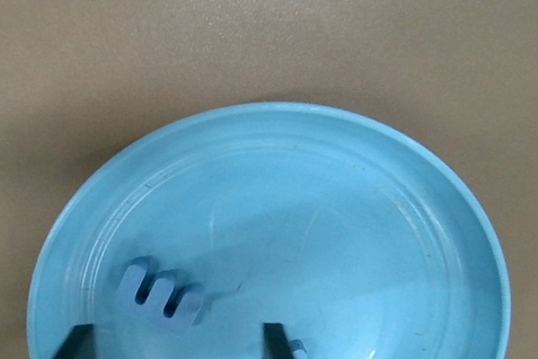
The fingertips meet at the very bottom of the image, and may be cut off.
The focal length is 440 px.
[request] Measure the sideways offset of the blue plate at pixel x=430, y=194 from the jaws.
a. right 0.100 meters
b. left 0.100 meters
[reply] a
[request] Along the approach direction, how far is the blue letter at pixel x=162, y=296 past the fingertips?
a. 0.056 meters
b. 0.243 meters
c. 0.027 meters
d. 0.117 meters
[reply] c
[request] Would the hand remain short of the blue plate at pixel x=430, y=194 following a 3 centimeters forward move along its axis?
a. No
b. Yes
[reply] a
